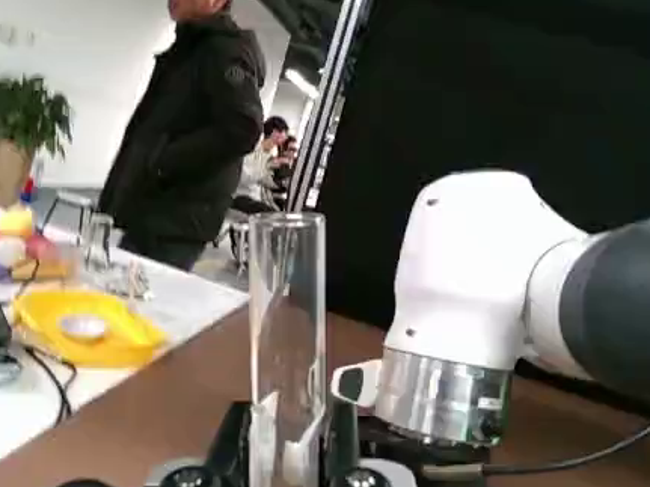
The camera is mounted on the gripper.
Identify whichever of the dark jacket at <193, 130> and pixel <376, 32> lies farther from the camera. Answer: The farther one is the dark jacket at <193, 130>.
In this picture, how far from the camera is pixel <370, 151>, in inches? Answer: Around 52.1 in.
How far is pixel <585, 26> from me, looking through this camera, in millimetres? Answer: That's 1222 mm.
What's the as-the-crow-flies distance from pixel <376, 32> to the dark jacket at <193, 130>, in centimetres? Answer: Around 52.6 cm, point to point.
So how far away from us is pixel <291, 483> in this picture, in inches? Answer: I'd estimate 6.0 in.
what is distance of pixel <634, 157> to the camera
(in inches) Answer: 48.0 in or so.
